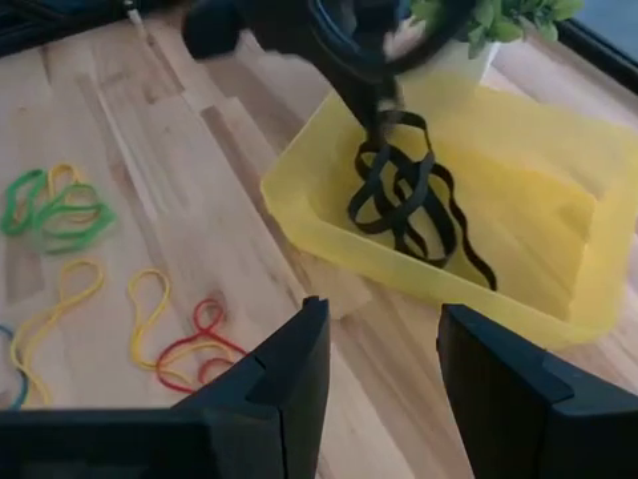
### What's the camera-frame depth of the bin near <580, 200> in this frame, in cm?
Its depth is about 37.5 cm.

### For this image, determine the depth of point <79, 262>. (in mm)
Somewhere near 382 mm.

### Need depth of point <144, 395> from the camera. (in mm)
Somewhere near 317 mm.

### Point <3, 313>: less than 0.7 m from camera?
Yes.

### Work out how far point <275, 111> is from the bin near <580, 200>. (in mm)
It comes to 312 mm.

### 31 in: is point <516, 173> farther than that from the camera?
No.

